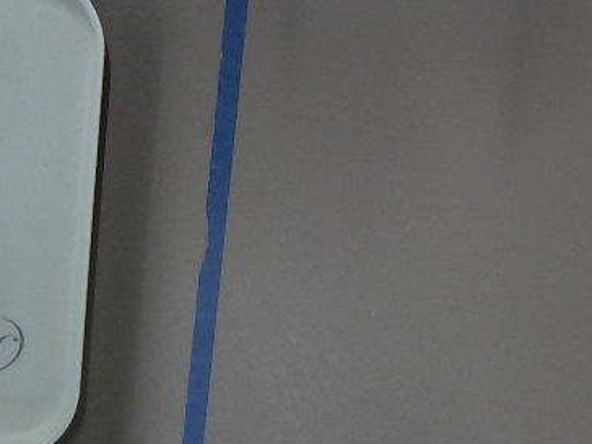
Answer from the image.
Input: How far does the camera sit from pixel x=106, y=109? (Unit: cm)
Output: The range from the camera to pixel x=106, y=109 is 34.5 cm.
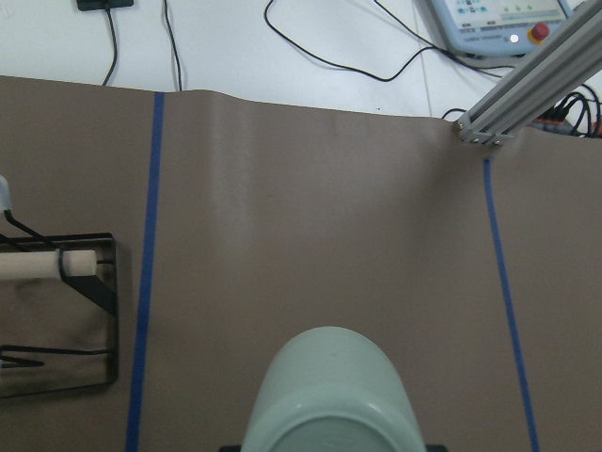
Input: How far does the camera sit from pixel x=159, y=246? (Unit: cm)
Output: The range from the camera to pixel x=159, y=246 is 42.1 cm.
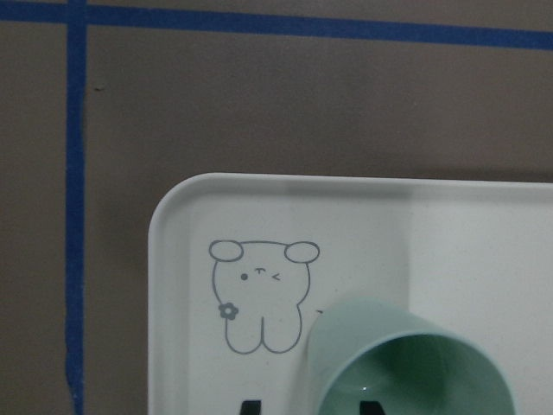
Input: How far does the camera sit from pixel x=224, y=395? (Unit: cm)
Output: The range from the camera to pixel x=224, y=395 is 22.1 cm.
